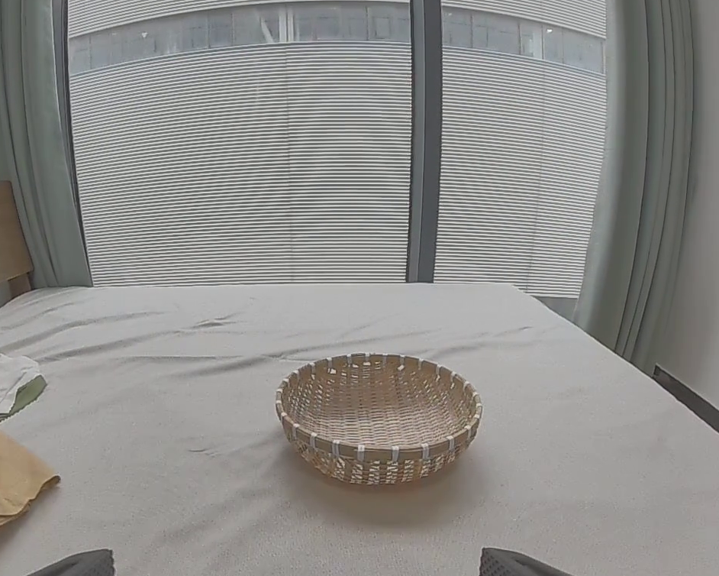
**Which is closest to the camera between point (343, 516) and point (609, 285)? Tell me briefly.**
Point (343, 516).

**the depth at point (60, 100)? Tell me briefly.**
It's about 4.1 ft away.

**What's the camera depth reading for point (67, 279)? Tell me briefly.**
Depth: 4.5 ft.

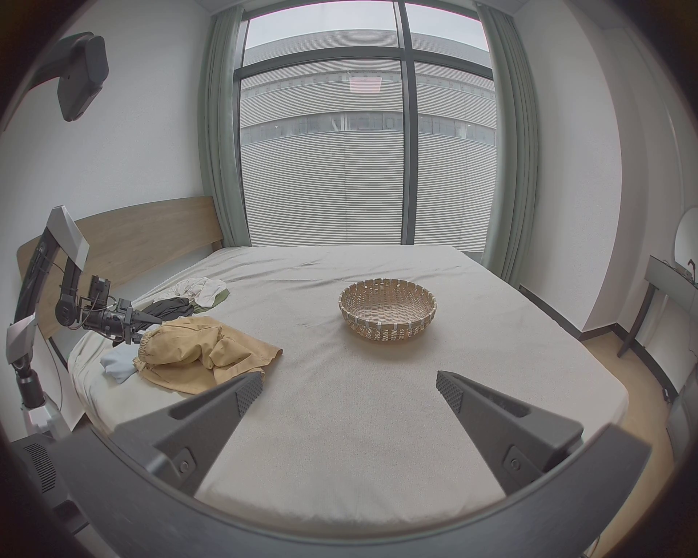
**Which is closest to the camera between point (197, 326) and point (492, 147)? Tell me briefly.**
Point (197, 326).

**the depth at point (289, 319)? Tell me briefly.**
It's about 1.9 ft away.

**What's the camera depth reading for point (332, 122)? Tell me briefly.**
Depth: 4.0 ft.

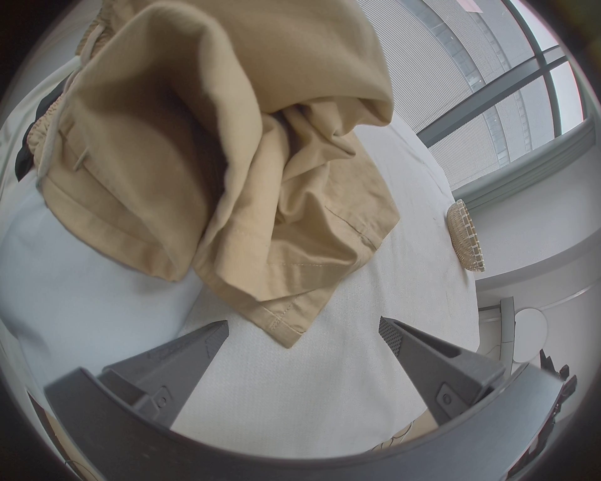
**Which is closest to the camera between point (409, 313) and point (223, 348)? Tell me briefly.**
Point (223, 348).

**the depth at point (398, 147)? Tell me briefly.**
It's about 1.3 ft away.

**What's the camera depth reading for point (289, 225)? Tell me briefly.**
Depth: 0.3 ft.

